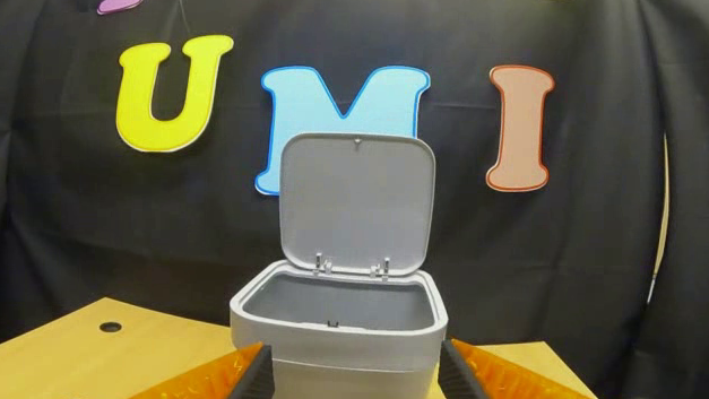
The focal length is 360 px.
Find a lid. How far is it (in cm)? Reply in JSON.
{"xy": [357, 176], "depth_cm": 43.7}
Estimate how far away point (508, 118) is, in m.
0.701
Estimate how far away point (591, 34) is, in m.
0.654
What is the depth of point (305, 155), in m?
0.432
